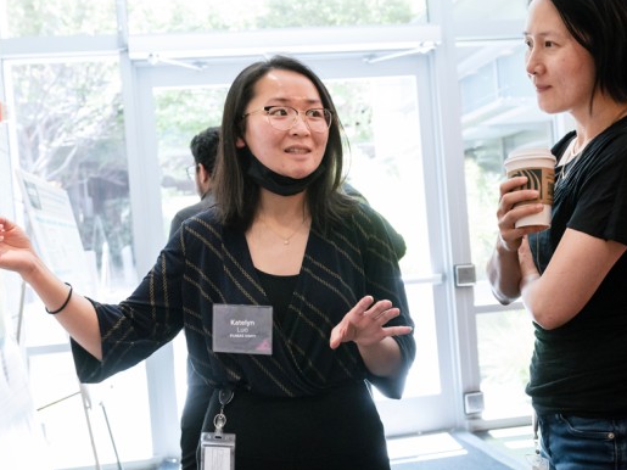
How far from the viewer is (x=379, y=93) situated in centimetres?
527

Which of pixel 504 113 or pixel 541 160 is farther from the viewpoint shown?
pixel 504 113

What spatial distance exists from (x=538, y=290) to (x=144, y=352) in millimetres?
865

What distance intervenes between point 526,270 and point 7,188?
3.51 m

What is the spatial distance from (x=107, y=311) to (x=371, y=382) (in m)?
0.58

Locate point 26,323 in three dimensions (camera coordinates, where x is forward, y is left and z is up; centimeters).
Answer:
(478, 169, -52)

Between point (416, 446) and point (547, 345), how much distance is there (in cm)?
377

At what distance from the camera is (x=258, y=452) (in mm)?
1585

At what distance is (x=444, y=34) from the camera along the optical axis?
5158mm

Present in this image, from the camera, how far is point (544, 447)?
147 centimetres

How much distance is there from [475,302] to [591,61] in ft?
12.7

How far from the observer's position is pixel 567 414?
1.38 meters

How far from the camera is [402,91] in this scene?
529cm

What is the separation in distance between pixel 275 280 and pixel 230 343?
0.16 m

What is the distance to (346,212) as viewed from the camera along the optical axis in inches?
68.2

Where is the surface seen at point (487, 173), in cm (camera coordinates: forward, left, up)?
(527, -119, 42)

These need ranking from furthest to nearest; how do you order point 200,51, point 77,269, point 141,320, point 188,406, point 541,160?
point 200,51, point 77,269, point 188,406, point 141,320, point 541,160

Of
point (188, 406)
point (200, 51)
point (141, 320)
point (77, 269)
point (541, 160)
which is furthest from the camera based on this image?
point (200, 51)

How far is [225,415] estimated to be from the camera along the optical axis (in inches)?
64.0

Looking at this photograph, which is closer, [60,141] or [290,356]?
[290,356]

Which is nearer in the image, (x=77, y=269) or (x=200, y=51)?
(x=77, y=269)

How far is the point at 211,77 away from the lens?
5088mm

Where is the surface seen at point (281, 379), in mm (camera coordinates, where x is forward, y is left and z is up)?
(1580, 62, -289)
